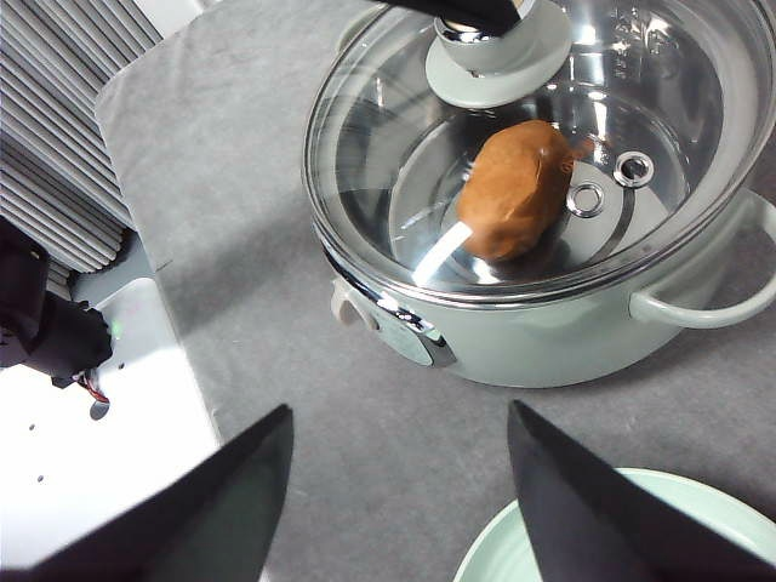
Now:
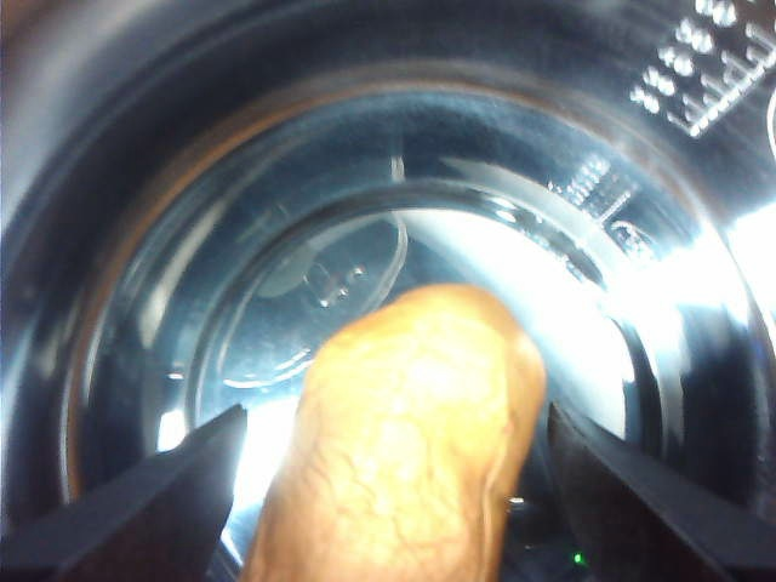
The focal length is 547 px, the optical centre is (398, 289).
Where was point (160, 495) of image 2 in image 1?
on the gripper
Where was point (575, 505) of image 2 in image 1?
on the gripper
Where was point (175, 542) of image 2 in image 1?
on the gripper
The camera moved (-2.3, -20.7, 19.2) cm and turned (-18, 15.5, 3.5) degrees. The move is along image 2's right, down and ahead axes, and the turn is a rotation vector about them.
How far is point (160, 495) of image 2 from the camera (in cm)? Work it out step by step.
In image 1: it moves with the camera, so can't triangulate
Depth by eye ≈ 8.6 cm
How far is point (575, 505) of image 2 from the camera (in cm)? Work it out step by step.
In image 1: it moves with the camera, so can't triangulate
Depth by eye ≈ 11.1 cm
